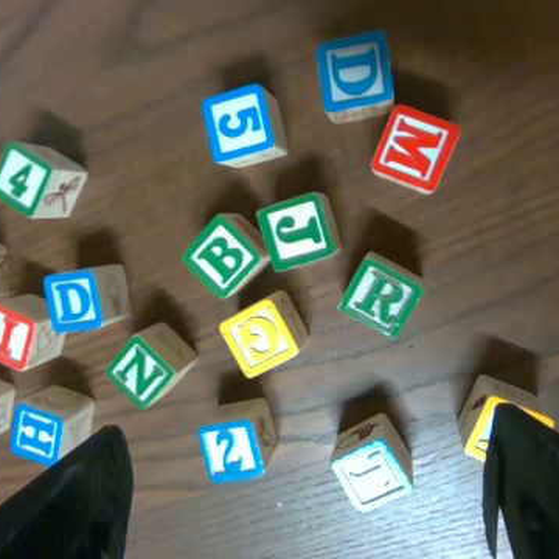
Q: If the robot exchanged the positions of the blue-lettered cube seen at x=353, y=56 and the wooden block seen at x=22, y=340, would the wooden block seen at x=22, y=340 appear on the left or right of the blue-lettered cube seen at x=353, y=56?
A: right
Q: Imagine showing someone this image flipped left-to-right; which object would they see farther left, the blue-lettered cube seen at x=353, y=56 or the wooden block seen at x=22, y=340?
A: the blue-lettered cube
